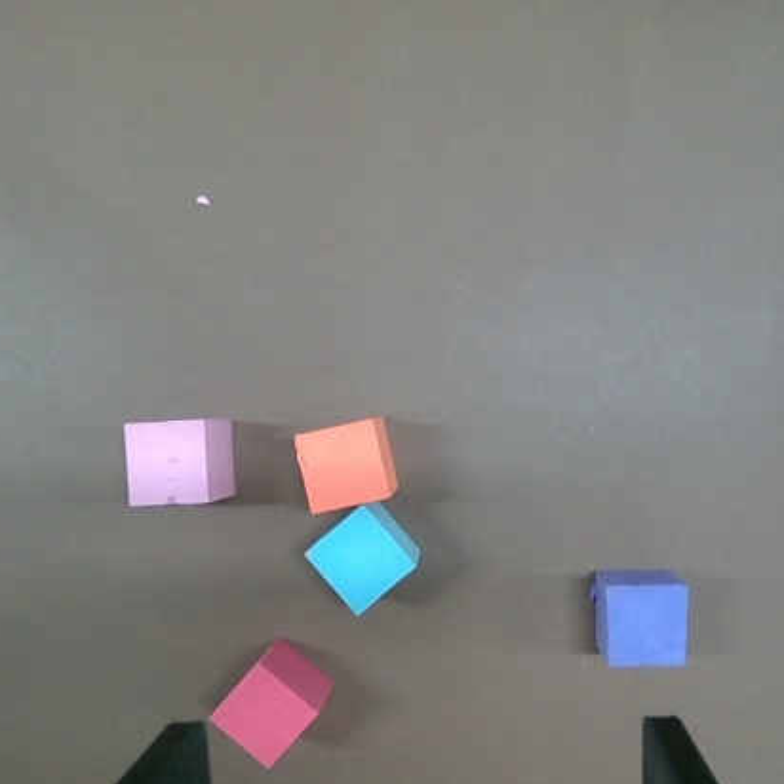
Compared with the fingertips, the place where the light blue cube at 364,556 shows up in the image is higher.
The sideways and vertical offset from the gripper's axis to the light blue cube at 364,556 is 6.8 cm left and 5.5 cm down.
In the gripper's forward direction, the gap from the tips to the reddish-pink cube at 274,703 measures 37.2 cm.
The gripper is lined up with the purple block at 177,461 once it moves 20.4 cm left and 1.5 cm up.
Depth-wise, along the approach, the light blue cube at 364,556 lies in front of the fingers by 37.6 cm.
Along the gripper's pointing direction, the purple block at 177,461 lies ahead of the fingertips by 38.1 cm.
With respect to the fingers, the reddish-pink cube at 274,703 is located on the left.
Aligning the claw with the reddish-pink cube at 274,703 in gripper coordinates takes 13.7 cm left and 16.7 cm down.
